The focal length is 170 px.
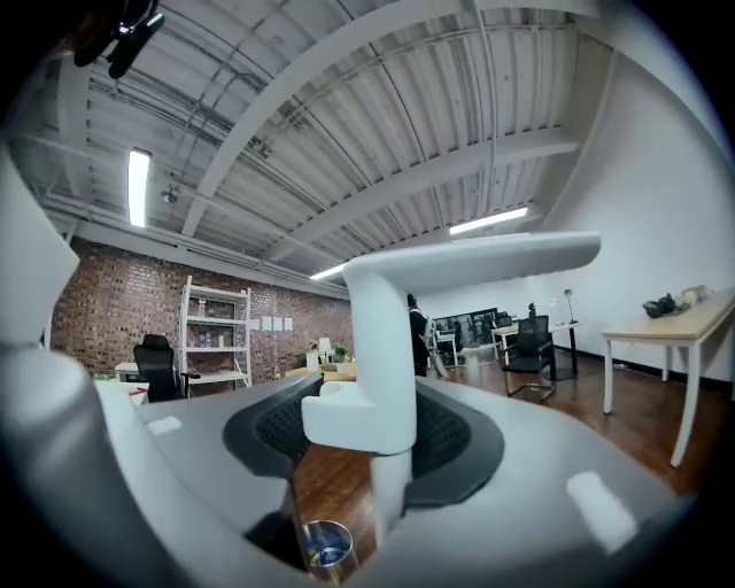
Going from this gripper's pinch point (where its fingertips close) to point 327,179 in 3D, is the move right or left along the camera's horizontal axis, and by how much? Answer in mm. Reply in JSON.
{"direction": "left", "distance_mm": 456}

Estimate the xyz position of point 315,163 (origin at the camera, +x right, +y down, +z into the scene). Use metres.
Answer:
(-0.567, -1.474, 1.709)

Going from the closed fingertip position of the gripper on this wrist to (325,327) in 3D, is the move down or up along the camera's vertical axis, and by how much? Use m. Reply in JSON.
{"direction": "down", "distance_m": 1.026}

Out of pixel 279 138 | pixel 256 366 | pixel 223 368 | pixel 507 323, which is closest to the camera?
pixel 279 138

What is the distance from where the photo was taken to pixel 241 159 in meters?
1.406

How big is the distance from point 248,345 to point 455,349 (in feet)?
14.848

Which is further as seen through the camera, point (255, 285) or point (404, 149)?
point (255, 285)

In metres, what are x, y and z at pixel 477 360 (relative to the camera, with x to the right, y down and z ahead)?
(3.052, 1.871, 4.040)

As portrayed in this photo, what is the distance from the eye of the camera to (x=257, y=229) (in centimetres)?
267.7

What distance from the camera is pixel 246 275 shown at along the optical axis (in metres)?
3.155

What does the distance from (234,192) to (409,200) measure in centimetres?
252.2

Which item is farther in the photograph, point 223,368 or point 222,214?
point 223,368

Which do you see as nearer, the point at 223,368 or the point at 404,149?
the point at 404,149

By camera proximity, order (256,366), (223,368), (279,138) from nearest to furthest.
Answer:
(279,138) → (223,368) → (256,366)

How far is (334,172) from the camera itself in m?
1.878

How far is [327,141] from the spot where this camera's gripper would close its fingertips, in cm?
213.5

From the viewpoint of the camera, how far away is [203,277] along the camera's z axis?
8.012 ft

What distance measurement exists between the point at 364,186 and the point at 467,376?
385.3 centimetres

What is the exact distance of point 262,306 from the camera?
3.431 meters

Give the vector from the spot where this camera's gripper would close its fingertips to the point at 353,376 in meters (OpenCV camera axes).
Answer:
(-0.098, 0.745, 1.422)

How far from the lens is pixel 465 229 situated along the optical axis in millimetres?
2253

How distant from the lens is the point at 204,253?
2.312 metres

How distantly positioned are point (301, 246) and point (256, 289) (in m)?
1.479

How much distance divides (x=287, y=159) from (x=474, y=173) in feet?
8.019

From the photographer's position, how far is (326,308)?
518.5cm

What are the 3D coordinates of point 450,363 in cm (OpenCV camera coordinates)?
(233.5, 196.3, 421.7)

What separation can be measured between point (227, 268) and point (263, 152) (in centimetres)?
234.6
